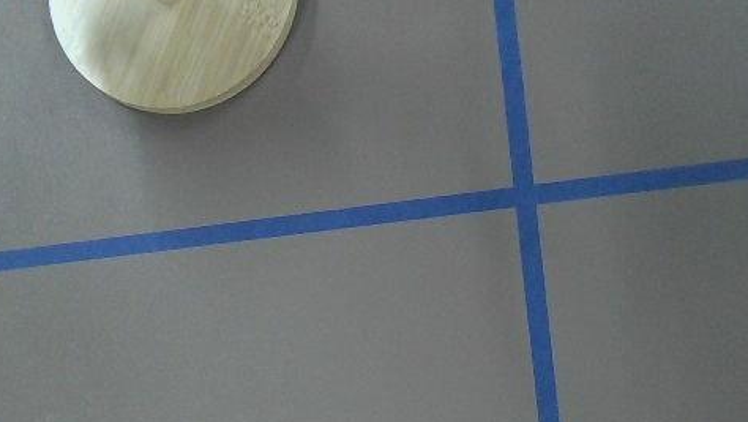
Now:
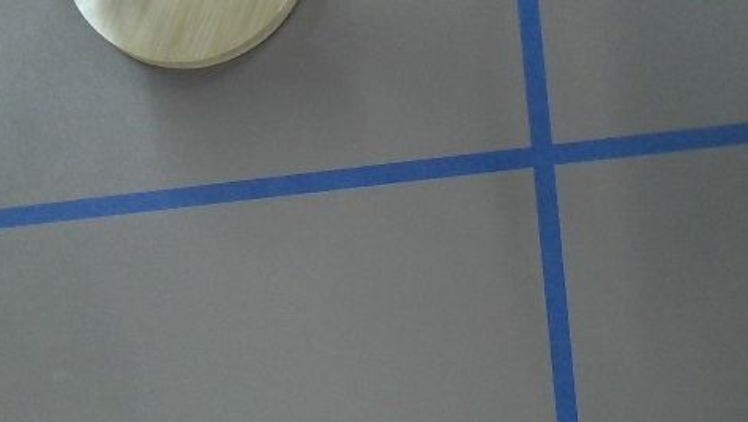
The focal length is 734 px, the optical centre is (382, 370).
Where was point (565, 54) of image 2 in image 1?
[546, 95]
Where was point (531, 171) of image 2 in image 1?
[513, 211]
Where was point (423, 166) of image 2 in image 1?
[408, 207]
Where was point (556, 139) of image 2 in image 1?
[537, 179]
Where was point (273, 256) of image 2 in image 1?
[262, 297]
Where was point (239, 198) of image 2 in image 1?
[227, 240]
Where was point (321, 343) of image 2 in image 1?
[309, 382]
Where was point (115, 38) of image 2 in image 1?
[103, 85]
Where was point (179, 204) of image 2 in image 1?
[168, 247]
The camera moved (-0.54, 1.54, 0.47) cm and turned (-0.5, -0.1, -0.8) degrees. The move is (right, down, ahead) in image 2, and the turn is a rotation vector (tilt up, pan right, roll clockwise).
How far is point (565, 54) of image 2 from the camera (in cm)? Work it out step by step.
In image 1: (546, 95)
Lens distortion: small
With the camera's turn undone = (546, 95) rotated by (0.5, 0.1, 0.8) degrees = (552, 90)
Parallax in y = 90 - 54 = 36 px
Pixels from centre = 90 - 370 = -280 px
Depth = (focal length * move down - pixels from centre * move ahead) / parallax = (734 * 1.54 - (-280) * 0.47) / 36 = (1130.36 - (-131.6)) / 36 = 1261.96 / 36 = 35.1 cm
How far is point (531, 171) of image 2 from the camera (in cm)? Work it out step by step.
In image 1: (513, 211)
Lens distortion: small
With the camera's turn undone = (513, 211) rotated by (0.5, 0.1, 0.8) degrees = (517, 206)
Parallax in y = 206 - 171 = 35 px
Pixels from centre = 206 - 370 = -164 px
Depth = (focal length * move down - pixels from centre * move ahead) / parallax = (734 * 1.54 - (-164) * 0.47) / 35 = (1130.36 - (-77.08)) / 35 = 1207.44 / 35 = 34.5 cm
